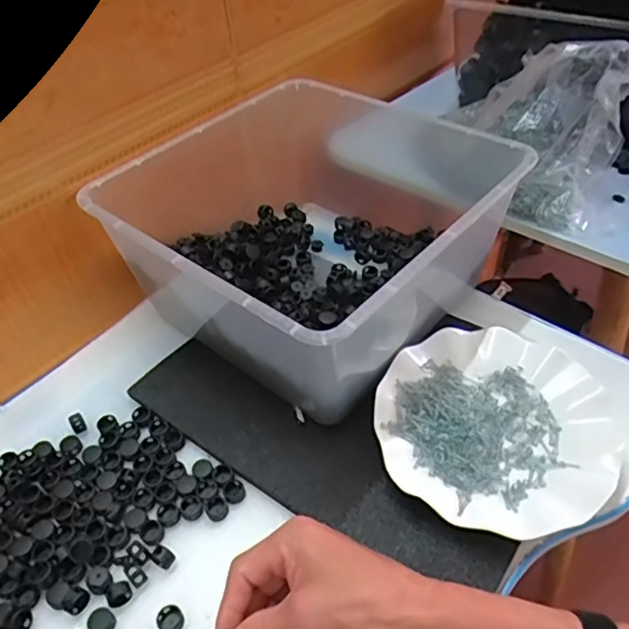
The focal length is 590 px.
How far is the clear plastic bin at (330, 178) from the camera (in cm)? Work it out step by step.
Opposite edges: (524, 144), (275, 393)
Physical size ≈ 33.9 cm
Size in the image = √((524 − 275)² + (393 − 144)²) = 352 px
Distance from the camera = focal length × physical size ÷ size in the image = 590 × 33.9 ÷ 352 = 56.8 cm
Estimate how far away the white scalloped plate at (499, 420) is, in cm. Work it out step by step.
Opposite edges: (374, 431), (622, 431)
Physical size ≈ 19.8 cm
Size in the image = 622 − 374 = 248 px
Distance from the camera = focal length × physical size ÷ size in the image = 590 × 19.8 ÷ 248 = 47.1 cm
